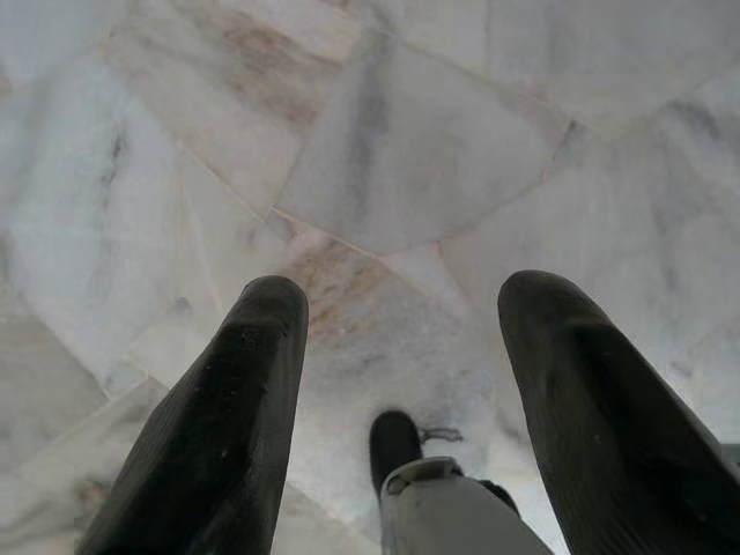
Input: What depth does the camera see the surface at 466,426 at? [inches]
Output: 25.1 in
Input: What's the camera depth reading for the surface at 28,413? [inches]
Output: 24.9 in
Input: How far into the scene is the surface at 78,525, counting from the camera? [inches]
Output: 24.3 in
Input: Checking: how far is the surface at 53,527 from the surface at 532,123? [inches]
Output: 33.7 in
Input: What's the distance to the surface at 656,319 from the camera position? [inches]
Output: 25.9 in
